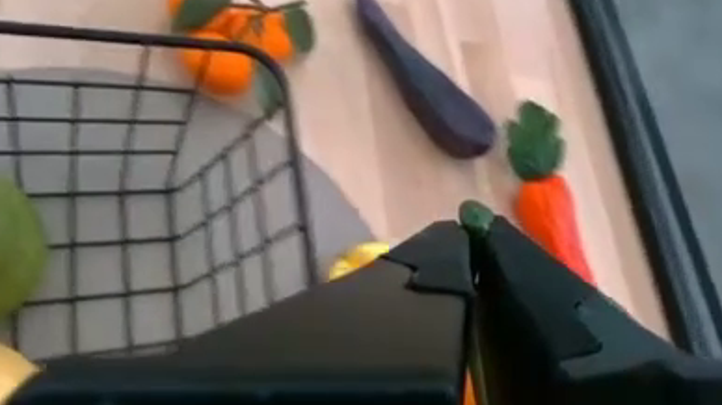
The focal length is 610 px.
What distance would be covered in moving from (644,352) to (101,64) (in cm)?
37.0

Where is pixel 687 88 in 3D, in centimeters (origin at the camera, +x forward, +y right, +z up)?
(213.6, 121.0, 42.3)

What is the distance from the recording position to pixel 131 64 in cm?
37.3

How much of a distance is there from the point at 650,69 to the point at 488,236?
2.29 m

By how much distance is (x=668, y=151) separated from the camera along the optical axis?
1961 mm

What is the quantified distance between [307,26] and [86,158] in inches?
6.60

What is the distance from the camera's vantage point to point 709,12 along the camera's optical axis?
7.855 feet

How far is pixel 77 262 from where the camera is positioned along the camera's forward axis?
0.33 meters

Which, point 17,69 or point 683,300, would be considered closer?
point 17,69

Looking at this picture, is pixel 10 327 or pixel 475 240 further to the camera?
pixel 10 327

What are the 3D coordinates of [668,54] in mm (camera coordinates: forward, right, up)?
(2170, 1162, 557)

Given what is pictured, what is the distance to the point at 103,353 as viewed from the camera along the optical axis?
1.049 feet

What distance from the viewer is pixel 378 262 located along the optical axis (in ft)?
0.28

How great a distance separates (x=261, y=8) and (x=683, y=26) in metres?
2.41

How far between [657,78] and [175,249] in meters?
2.15

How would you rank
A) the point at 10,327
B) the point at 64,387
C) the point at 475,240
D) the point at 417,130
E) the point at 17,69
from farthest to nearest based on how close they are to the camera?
the point at 417,130
the point at 17,69
the point at 10,327
the point at 475,240
the point at 64,387

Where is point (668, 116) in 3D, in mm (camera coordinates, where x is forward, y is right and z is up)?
(2033, 1079, 303)

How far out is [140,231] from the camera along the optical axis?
345 mm

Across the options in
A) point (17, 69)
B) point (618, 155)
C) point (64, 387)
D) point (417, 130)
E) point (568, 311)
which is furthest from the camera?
point (618, 155)

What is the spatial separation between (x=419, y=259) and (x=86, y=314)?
0.932ft

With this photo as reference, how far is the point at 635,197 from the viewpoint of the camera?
0.52m

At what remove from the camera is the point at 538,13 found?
559 mm

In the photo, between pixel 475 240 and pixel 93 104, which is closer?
pixel 475 240
